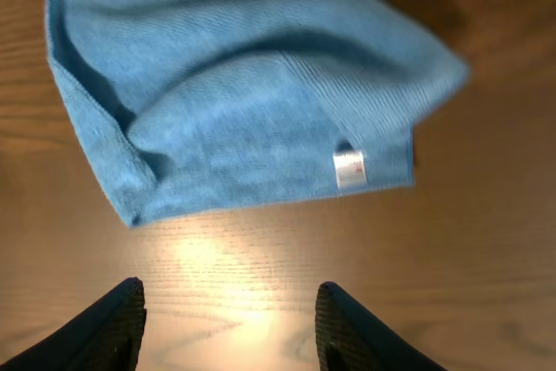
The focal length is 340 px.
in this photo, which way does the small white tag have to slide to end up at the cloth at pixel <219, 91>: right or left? left
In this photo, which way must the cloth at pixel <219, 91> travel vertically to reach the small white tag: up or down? down
